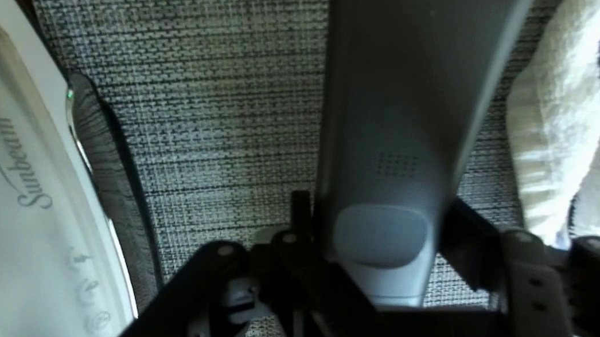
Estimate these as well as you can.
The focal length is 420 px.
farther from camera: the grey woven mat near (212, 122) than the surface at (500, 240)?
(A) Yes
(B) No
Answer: (A)
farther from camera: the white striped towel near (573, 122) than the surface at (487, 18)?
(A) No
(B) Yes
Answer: (B)
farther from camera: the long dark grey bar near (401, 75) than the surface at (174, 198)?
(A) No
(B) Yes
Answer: (A)
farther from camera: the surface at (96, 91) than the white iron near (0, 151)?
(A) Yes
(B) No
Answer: (A)
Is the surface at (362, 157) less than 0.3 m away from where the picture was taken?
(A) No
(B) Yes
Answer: (B)
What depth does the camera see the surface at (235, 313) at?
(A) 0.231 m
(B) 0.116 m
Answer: (B)
